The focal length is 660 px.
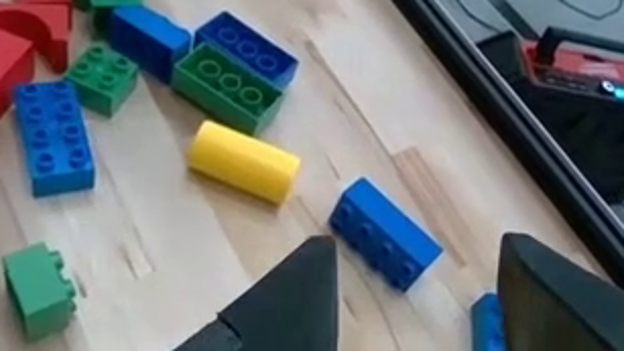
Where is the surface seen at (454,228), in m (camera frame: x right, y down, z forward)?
(0.094, 0.034, 0.429)

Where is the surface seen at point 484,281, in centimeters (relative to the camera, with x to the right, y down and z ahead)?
(10.9, 6.6, 41.1)

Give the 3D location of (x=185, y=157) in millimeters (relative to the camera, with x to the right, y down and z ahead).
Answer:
(-75, -11, 405)

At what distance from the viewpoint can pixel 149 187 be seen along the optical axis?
15.18 inches

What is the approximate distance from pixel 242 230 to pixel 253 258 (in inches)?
0.74

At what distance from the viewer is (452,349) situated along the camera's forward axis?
377 mm

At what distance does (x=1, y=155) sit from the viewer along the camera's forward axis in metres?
0.373

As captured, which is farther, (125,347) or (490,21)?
(490,21)

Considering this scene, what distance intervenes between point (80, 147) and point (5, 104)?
5.8 centimetres

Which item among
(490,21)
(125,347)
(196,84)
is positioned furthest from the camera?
(490,21)

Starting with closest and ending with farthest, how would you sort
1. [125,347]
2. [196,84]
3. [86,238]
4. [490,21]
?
[125,347] → [86,238] → [196,84] → [490,21]

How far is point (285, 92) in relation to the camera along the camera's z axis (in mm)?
459

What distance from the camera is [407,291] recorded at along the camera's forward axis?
0.392 metres

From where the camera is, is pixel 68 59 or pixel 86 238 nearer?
pixel 86 238

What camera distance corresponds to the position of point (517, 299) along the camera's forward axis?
0.091 meters

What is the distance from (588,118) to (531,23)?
3.260 ft

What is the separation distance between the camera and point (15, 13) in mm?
393

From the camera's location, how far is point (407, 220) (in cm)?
38.1

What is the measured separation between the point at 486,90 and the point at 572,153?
3.612 ft

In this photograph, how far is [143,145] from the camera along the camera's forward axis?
40.2 centimetres

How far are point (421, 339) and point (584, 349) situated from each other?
1.031 feet

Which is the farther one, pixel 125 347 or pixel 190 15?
pixel 190 15

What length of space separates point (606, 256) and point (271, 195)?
235mm
